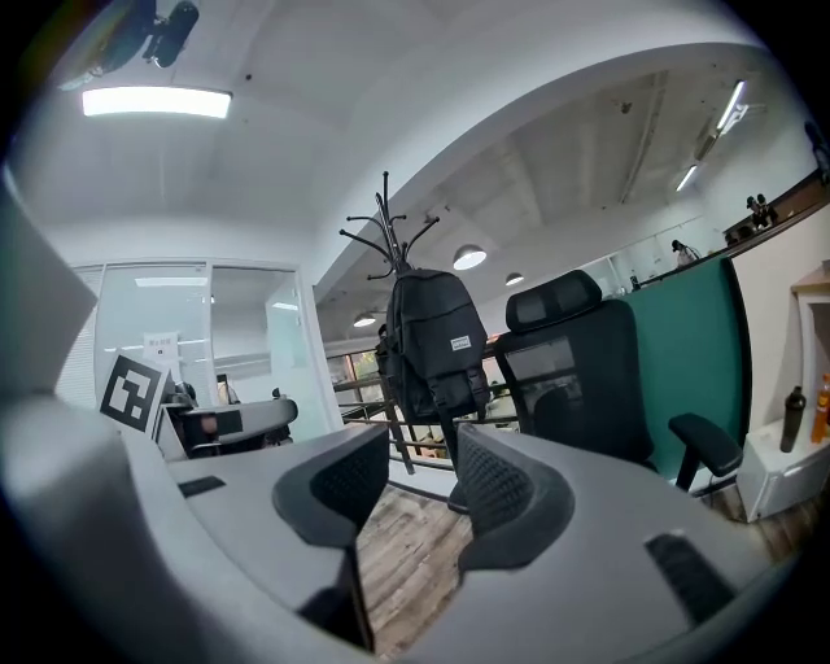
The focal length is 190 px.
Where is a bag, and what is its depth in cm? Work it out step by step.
Location: (431, 352)
Endpoints: (427, 270), (434, 422)
Span in the image = sqrt((434 - 427)^2 + (422 - 270)^2) = 152 px
Physical span: about 40.8 cm
Depth = focal length * physical span / span in the image = 190 * 40.8 / 152 = 51.0 cm
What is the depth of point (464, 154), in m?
0.980
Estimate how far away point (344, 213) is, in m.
1.676
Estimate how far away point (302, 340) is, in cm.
186.6
